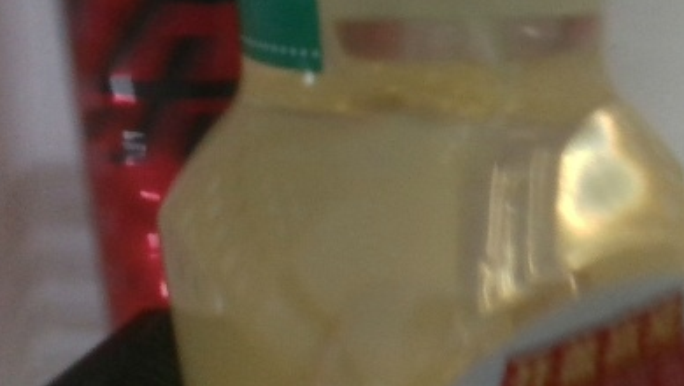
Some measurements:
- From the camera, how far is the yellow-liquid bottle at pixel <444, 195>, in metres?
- Approximately 0.155 metres.
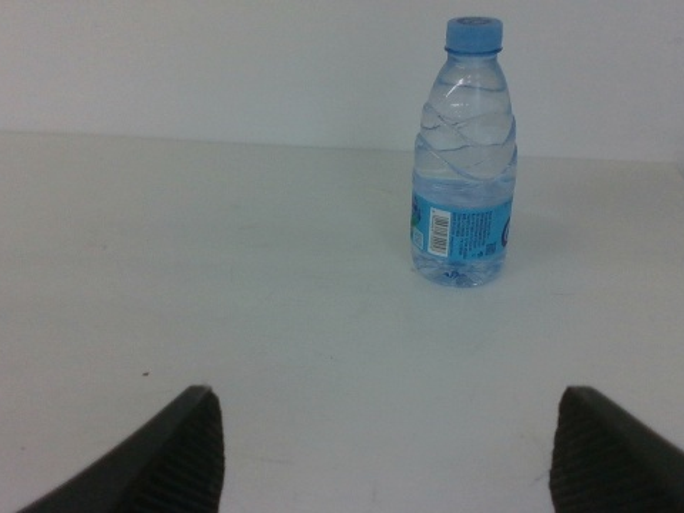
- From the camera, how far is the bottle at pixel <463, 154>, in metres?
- Approximately 0.376 metres.
